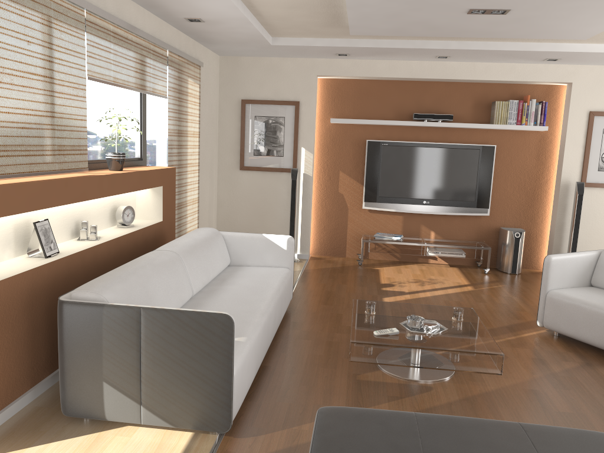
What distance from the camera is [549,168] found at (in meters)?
6.51

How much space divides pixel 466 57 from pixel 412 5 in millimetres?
2307

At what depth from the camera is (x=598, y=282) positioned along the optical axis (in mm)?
4430

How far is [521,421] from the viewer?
9.51 feet

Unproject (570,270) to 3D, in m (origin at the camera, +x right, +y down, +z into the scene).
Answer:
(2.24, 0.37, 4.36)

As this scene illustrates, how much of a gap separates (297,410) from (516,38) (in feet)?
14.0

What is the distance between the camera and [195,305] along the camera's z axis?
349 cm

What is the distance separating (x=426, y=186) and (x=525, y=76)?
1.70 metres

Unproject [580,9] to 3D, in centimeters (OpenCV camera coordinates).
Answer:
(201, -157, 377)

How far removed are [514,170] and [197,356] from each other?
5.31 meters

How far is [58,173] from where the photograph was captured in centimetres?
318

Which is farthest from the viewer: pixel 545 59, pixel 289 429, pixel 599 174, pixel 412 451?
pixel 599 174

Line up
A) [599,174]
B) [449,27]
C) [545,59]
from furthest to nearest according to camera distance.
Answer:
[599,174]
[545,59]
[449,27]

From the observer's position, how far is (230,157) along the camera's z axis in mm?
6703

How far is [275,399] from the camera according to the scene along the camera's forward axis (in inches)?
119

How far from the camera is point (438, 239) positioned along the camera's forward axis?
21.8ft

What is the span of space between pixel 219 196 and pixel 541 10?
168 inches

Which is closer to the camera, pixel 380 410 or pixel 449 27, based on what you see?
pixel 380 410

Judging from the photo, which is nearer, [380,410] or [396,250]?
[380,410]

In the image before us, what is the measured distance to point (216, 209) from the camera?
6.83 meters

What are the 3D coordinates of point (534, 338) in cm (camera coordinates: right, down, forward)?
(187, 90, 420)

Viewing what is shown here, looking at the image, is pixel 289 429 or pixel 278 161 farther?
pixel 278 161

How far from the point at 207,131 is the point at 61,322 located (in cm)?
398
